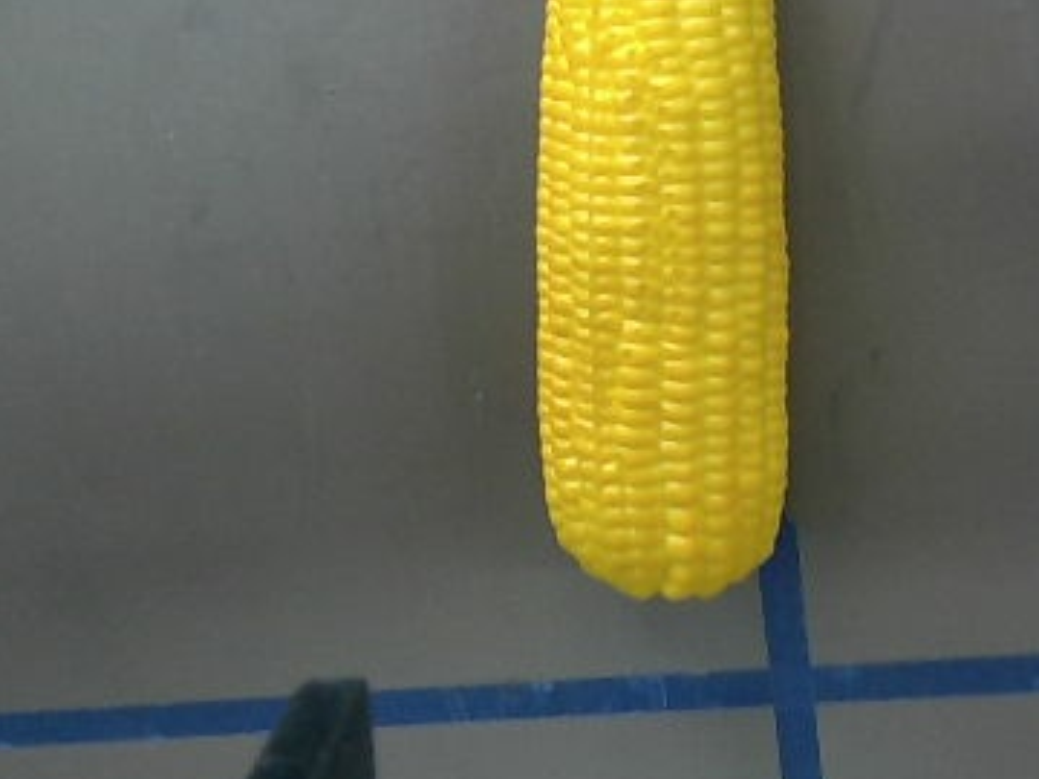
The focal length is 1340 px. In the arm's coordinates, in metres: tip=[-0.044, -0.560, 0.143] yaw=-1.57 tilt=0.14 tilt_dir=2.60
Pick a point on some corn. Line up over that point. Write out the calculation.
Corn: pixel (662, 177)
Going straight down, the gripper lands at: (767, 399)
Offset right in the image ≈ -0.020 m
Offset up in the image ≈ 0.045 m
Image right, in the arm's axes = (cos(yaw), sin(yaw)) = (cos(-1.57), sin(-1.57)) = (0.001, -1.000)
Image up, in the arm's axes = (-sin(yaw), cos(yaw)) = (1.000, 0.001)
Move = offset right × image right + offset up × image up = -0.020 × (0.001, -1.000) + 0.045 × (1.000, 0.001) = (0.045, 0.020) m
New position = tip + move = (-0.044, -0.560) + (0.045, 0.020) = (0.001, -0.540) m
Distance to move = √(0.045² + 0.020²) = 0.049 m
Already lined up (within 0.02 m)? 0.049 ≥ 0.02, so no
